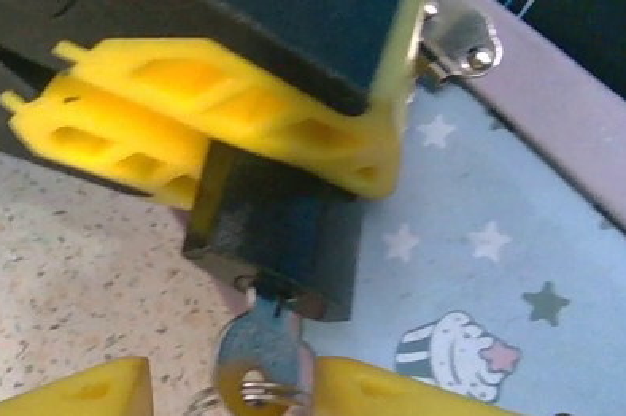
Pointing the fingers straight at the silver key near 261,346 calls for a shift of 4 mm to the right and 4 mm up.
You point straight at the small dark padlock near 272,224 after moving 6 mm to the right and 21 mm up.
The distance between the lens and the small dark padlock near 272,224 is 95 mm.
